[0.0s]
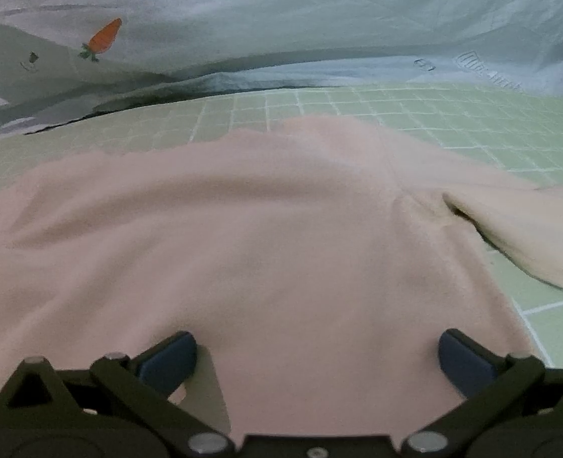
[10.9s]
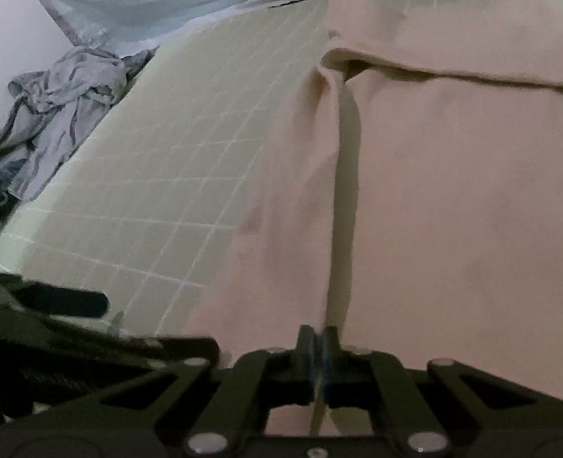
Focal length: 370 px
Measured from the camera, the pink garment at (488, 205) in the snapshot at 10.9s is 7 inches away.
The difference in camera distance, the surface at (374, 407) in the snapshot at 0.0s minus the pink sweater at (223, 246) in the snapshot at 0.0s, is -2 inches.
